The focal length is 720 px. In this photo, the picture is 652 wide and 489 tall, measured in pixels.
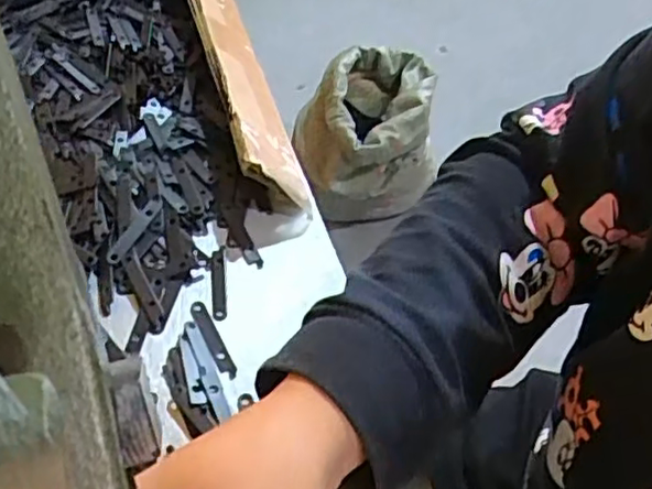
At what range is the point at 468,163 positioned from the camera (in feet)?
1.245

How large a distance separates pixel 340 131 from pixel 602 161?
98.7 centimetres

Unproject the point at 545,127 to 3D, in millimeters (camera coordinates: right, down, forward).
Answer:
(113, -60, 366)

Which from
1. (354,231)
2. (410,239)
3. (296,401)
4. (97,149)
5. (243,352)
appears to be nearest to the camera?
(296,401)

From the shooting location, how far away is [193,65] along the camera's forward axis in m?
0.561

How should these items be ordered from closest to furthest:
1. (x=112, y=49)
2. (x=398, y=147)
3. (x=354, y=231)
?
(x=112, y=49)
(x=398, y=147)
(x=354, y=231)

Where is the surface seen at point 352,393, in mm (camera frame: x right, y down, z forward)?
(11, 61, 291)

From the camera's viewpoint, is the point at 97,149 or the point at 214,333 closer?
the point at 214,333

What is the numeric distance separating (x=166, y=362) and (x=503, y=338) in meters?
0.182

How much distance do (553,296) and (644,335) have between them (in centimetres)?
8.1

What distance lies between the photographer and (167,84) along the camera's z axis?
54.4 cm

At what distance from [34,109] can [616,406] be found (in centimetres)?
43.7

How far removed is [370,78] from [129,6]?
0.886 m

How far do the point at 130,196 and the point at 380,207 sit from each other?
1.060 m

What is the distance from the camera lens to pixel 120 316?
41.8 centimetres

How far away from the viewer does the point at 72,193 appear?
463 millimetres

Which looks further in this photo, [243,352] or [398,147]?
[398,147]

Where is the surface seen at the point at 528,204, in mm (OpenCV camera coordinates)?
(101, -20, 354)

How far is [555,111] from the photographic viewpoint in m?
0.370

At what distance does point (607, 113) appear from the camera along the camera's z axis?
330 millimetres

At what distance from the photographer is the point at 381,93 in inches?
58.41

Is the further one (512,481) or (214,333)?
(512,481)

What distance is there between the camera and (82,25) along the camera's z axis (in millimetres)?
587
